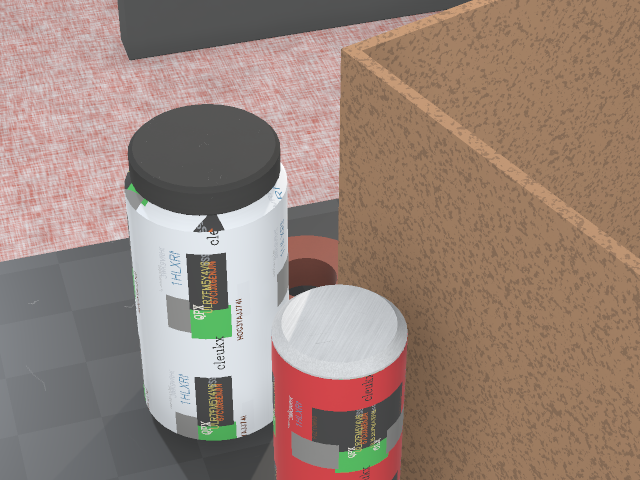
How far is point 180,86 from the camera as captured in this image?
8.314 ft

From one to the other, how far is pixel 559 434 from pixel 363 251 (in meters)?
0.121

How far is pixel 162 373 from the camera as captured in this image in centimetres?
69.4

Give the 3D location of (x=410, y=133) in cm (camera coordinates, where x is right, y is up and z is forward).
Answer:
(3.3, 3.9, 55.8)

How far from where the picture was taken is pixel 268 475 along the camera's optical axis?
70.2 cm

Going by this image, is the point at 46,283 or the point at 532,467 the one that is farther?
the point at 46,283

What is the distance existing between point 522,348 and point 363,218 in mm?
98

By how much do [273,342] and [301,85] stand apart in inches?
77.92

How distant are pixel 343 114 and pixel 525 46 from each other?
0.091 meters

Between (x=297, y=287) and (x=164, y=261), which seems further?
(x=297, y=287)

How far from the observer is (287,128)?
2439 mm

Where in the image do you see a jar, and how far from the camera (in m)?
(207, 266), 0.644 m

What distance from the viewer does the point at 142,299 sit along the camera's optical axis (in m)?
0.676

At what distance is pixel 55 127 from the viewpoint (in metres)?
2.439

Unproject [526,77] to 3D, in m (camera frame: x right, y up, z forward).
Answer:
(0.088, 0.069, 0.643)

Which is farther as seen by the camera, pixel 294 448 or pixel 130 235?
pixel 130 235

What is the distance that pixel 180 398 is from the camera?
0.697 m

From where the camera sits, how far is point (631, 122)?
706 mm
